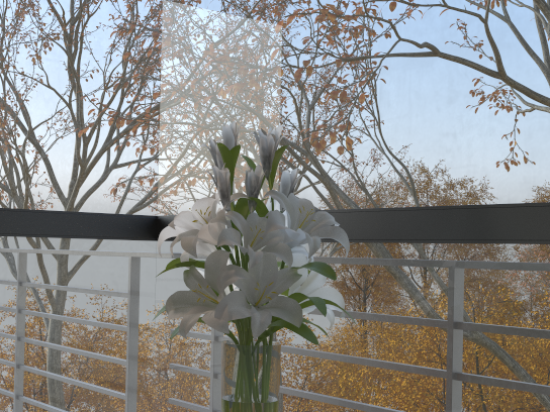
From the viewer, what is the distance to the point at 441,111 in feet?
14.3

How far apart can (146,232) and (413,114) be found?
1.77 metres

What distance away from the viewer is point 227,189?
204 cm

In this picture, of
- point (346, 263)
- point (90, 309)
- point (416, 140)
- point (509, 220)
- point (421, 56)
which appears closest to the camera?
point (509, 220)

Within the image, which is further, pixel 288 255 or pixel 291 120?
pixel 291 120

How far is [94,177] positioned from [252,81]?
682 centimetres

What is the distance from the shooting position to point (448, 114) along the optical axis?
171 inches

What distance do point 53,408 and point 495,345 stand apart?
26.2ft

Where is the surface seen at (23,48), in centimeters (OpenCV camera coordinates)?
(-157, -98, 556)

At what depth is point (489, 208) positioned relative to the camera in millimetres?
2170

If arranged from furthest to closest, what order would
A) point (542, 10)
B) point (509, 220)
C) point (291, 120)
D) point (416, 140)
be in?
point (542, 10) > point (291, 120) > point (416, 140) > point (509, 220)

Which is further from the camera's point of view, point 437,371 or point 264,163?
point 437,371

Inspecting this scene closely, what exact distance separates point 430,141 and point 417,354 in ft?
115

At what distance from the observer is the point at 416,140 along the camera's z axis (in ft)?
14.6

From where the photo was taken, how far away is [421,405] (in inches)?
1433

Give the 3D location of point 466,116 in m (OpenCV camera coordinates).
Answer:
(0.89, -0.42, 4.28)

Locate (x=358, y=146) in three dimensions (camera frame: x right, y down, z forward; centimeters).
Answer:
(43, -30, 469)

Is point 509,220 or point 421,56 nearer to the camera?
point 509,220

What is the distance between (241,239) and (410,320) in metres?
4.19

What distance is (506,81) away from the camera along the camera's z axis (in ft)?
41.6

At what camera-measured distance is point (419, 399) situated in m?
35.2

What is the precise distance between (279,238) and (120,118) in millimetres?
13012

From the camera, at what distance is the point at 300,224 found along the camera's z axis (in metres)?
2.09
